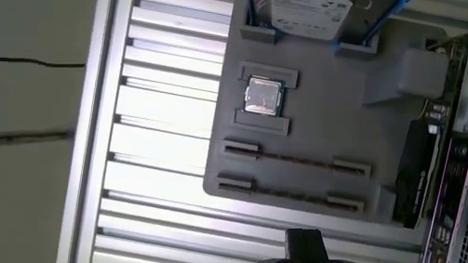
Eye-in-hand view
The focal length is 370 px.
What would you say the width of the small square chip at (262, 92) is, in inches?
I'd say 1.4 inches.
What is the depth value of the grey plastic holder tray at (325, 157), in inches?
Its depth is about 14.5 inches.
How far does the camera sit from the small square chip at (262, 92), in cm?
Its depth is about 35.3 centimeters.
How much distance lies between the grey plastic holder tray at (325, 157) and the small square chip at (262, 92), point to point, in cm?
Roughly 8.9 centimeters.
